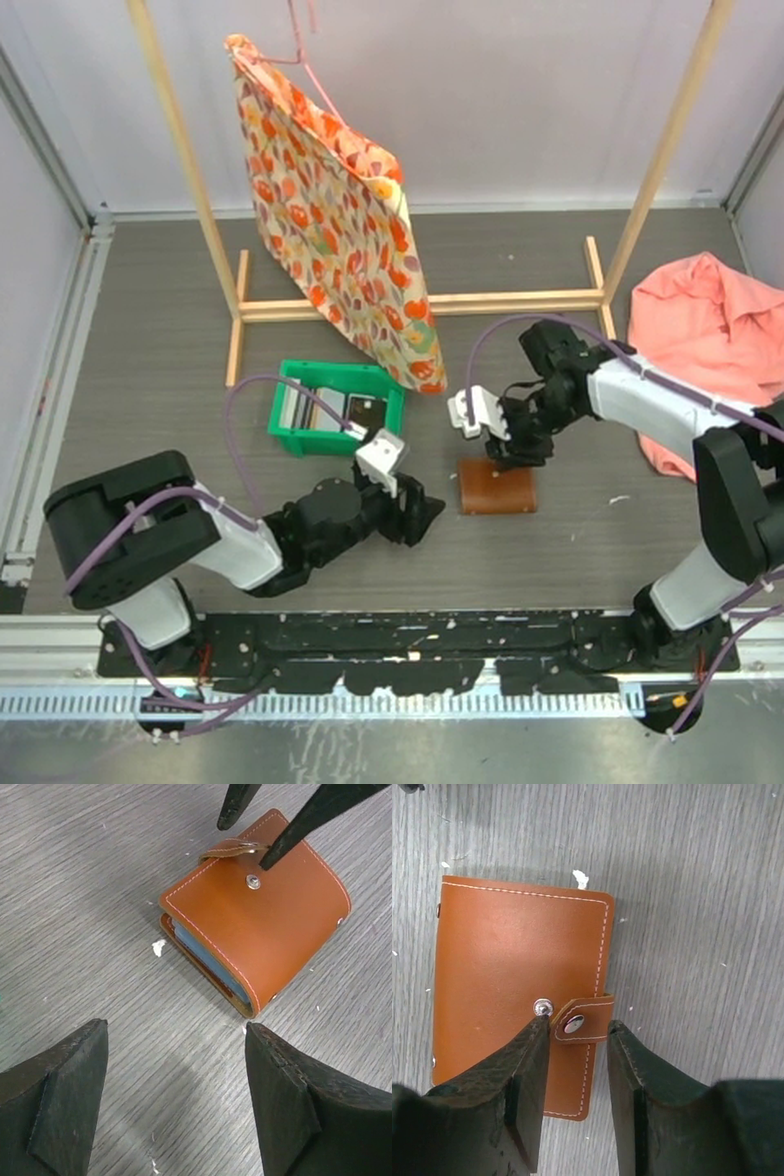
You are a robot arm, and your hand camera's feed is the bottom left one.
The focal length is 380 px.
the card holder at (257, 923) along-axis offset from the fingertips - 2.8 inches
TCP lateral offset to the card holder at (257, 923) - 1.7 inches to the right
